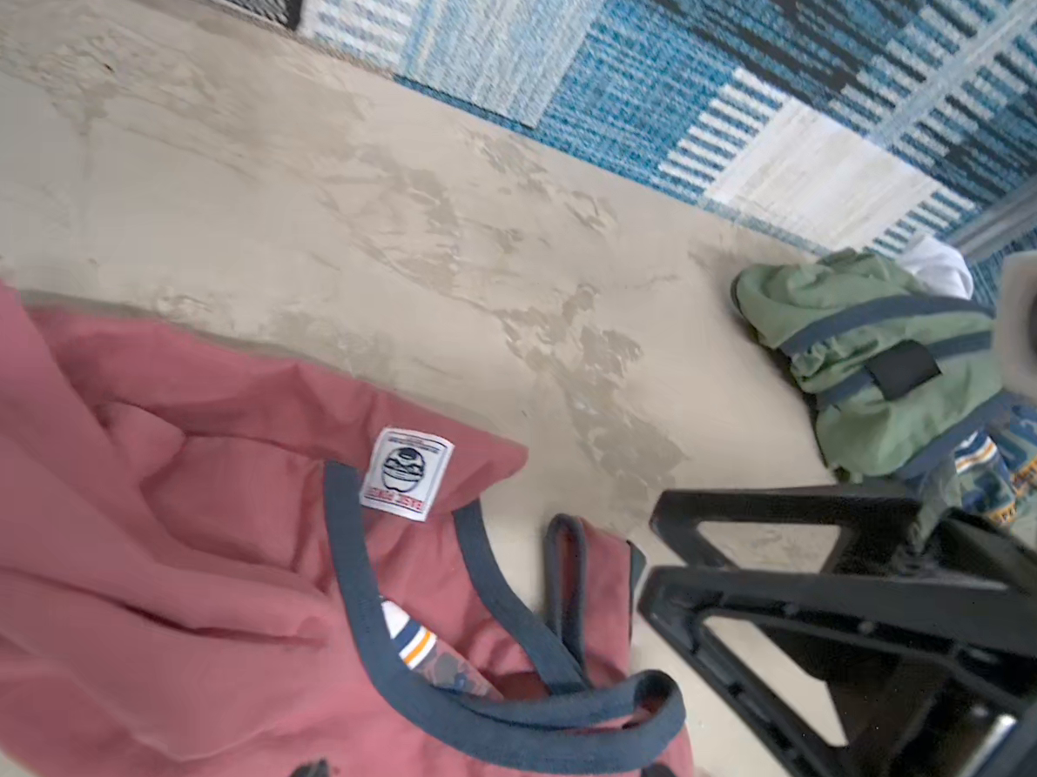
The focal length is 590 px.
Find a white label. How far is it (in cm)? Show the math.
Pixel: (407, 460)
Edge pixels: (394, 513), (418, 432)
Apparent size = sqrt((418 - 394)^2 + (513 - 432)^2) = 84 px
Physical size: about 4.1 cm
Distance from the camera = focal length * physical size / apparent size = 590 * 4.1 / 84 = 28.8 cm
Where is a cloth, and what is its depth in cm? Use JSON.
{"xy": [77, 521], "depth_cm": 18.1}
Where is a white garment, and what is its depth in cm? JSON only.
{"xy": [936, 264], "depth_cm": 48.2}
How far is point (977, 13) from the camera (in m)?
0.487
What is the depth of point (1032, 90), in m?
0.555
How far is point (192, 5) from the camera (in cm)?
39.1
